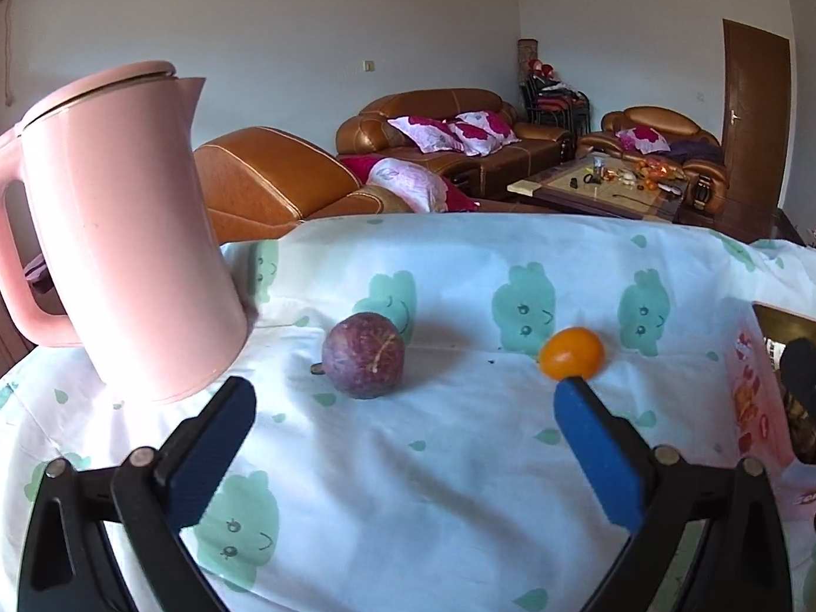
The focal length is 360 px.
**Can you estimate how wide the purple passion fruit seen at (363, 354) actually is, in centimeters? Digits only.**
5

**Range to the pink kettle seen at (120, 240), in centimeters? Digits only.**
16

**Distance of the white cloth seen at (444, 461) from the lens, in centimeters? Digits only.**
16

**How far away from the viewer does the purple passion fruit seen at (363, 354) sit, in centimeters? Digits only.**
18

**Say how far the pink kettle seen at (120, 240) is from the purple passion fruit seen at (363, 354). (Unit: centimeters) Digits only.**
15

